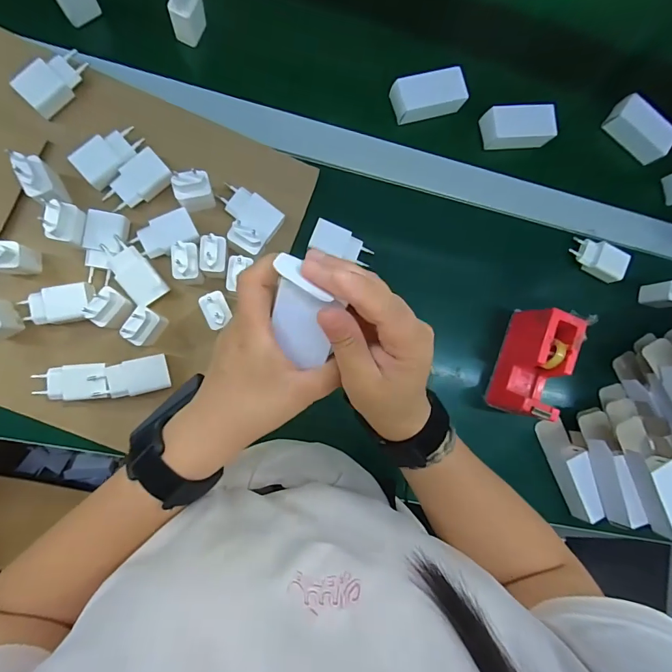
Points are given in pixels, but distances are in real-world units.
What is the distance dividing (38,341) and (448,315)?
0.665 metres

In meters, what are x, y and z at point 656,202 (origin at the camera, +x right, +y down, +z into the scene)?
(0.503, -0.211, 0.642)

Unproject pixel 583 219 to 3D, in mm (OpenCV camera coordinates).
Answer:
(397, -187, 652)

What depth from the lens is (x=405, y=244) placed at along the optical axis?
2.624 ft

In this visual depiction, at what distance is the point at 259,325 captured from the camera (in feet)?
0.771

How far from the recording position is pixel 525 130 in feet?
1.776

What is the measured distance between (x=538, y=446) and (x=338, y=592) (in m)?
0.442

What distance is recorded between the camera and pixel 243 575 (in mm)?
191

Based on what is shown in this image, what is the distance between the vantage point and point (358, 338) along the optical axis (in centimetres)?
23.6

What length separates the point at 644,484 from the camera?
1.536 feet

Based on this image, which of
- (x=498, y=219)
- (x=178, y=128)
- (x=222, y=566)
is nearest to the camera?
(x=222, y=566)

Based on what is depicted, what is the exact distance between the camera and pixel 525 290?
0.679 metres

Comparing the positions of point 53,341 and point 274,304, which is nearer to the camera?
point 274,304

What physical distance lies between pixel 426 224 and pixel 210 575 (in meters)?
0.709

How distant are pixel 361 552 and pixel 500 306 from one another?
60.2 centimetres

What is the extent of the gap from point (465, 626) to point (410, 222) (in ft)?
2.319

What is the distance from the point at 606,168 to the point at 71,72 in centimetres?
78.0

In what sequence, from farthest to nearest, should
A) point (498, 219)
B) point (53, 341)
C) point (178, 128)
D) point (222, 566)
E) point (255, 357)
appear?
point (498, 219) → point (178, 128) → point (53, 341) → point (255, 357) → point (222, 566)

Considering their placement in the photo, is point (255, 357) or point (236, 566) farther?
point (255, 357)

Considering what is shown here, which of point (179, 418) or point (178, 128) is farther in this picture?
point (178, 128)

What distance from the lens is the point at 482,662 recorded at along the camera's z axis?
0.534 feet

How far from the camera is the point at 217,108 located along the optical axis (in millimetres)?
531

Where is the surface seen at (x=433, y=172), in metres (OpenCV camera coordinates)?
(0.172, -0.291, 0.713)
